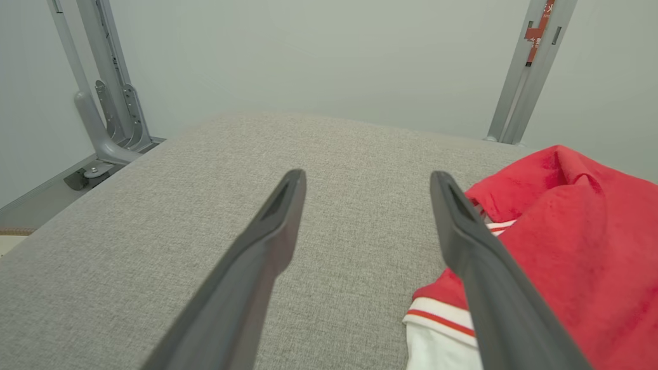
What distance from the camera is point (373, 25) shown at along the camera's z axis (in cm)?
63.6

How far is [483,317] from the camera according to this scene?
64 millimetres

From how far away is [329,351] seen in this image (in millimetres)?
190

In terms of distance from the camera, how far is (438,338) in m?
0.189

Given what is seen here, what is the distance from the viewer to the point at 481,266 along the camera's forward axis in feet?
0.227

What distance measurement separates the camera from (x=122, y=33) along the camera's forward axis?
79.7 centimetres

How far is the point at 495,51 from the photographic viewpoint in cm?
59.9

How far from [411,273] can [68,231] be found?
28.5 centimetres

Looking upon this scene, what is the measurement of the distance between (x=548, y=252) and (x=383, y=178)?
0.170 m

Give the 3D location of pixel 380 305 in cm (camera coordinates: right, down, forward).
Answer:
(3.5, 8.1, 21.1)

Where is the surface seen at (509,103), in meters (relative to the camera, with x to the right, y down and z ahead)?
(0.404, -0.182, 0.650)

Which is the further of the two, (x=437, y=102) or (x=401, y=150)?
(x=437, y=102)

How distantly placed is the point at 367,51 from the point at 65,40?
2.270 ft

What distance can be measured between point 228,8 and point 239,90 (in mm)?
192

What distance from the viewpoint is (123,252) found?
252mm

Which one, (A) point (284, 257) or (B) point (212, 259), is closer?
(A) point (284, 257)

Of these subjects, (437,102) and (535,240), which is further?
(437,102)

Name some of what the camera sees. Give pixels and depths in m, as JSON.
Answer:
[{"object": "garment", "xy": [618, 263], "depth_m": 0.185}]
